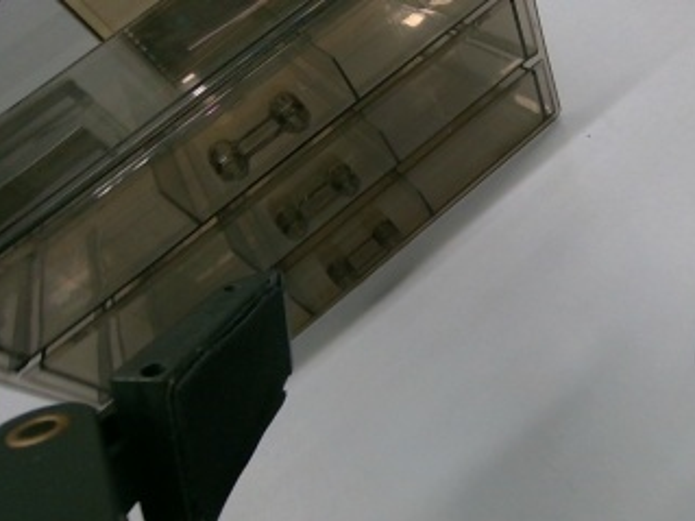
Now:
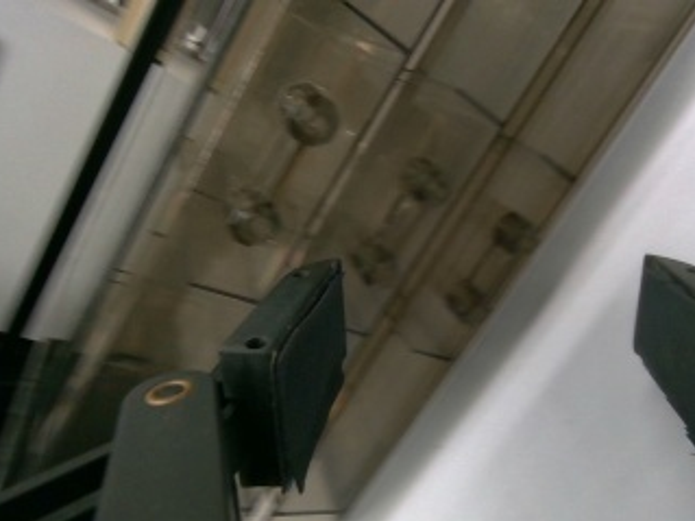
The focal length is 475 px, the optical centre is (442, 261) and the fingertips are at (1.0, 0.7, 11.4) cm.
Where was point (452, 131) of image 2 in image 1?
[366, 158]
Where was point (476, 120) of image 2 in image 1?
[383, 155]
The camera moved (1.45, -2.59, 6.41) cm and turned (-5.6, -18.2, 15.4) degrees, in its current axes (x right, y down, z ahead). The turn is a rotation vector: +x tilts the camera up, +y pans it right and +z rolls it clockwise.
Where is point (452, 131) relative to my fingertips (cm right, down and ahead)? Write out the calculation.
Same point in image 1: (366, 158)
Lens distortion: small
Without the rotation = (366, 158) rotated by (5.6, 18.2, -15.4) degrees = (485, 114)
Disparity in x = 485 - 452 = 33 px
Pixels from centre = 485 - 442 = 43 px
Depth = (focal length * move right - pixels from centre * move ahead) / disparity = (475 * 1.45 - 43 * 6.41) / 33 = (688.75 - 275.63) / 33 = 413.12 / 33 = 12.5 cm
Right of the camera = (x - centre x) * depth / focal length = (452 - 442) * 12.5 / 475 = 0.3 cm
Down from the camera = (y - centre y) * depth / focal length = (131 - 261) * 12.5 / 475 = -3.4 cm
From the fingertips = (right, down, depth) - fingertips = (0.3, -3.4, 12.5) - (1.0, 0.7, 11.4) = (-0.7, -4.1, 1.1) cm
Between the fingers? no
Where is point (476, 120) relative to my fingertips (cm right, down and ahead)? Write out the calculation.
Same point in image 1: (383, 155)
Lens distortion: small
Without the rotation = (383, 155) rotated by (5.6, 18.2, -15.4) degrees = (501, 105)
Disparity in x = 501 - 476 = 25 px
Pixels from centre = 501 - 442 = 59 px
Depth = (focal length * move right - pixels from centre * move ahead) / disparity = (475 * 1.45 - 59 * 6.41) / 25 = (688.75 - 378.19) / 25 = 310.56 / 25 = 12.4 cm
Right of the camera = (x - centre x) * depth / focal length = (476 - 442) * 12.4 / 475 = 0.9 cm
Down from the camera = (y - centre y) * depth / focal length = (120 - 261) * 12.4 / 475 = -3.7 cm
From the fingertips = (right, down, depth) - fingertips = (0.9, -3.7, 12.4) - (1.0, 0.7, 11.4) = (-0.1, -4.4, 1.0) cm
Between the fingers? no
